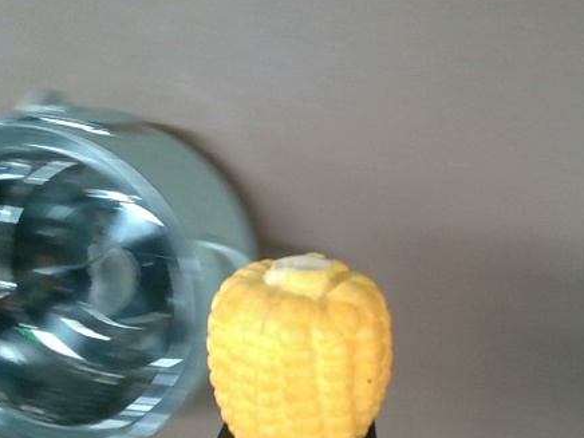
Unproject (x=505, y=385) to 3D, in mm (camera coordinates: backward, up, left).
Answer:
(-438, -148, -190)

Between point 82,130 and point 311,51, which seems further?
point 311,51

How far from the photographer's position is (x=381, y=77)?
1.384 ft

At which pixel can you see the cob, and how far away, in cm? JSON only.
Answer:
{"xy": [298, 369], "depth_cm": 12.1}

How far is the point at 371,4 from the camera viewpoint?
41.5cm

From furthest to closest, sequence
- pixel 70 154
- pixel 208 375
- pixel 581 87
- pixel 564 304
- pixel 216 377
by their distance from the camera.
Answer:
pixel 208 375 → pixel 564 304 → pixel 581 87 → pixel 70 154 → pixel 216 377

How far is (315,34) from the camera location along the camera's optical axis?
42.8cm

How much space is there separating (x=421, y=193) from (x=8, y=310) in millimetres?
350

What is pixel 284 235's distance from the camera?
1.513 feet

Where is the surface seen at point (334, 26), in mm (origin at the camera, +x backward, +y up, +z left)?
(-424, 155, -35)

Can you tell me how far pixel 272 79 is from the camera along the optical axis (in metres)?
0.442

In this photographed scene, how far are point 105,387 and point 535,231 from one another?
0.369 metres

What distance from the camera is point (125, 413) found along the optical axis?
0.390 m

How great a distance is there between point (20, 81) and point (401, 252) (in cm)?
37.3

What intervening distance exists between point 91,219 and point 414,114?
0.275m

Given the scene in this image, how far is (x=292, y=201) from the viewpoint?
0.455m

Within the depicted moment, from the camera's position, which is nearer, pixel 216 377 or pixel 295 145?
pixel 216 377

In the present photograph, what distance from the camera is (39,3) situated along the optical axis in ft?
1.565
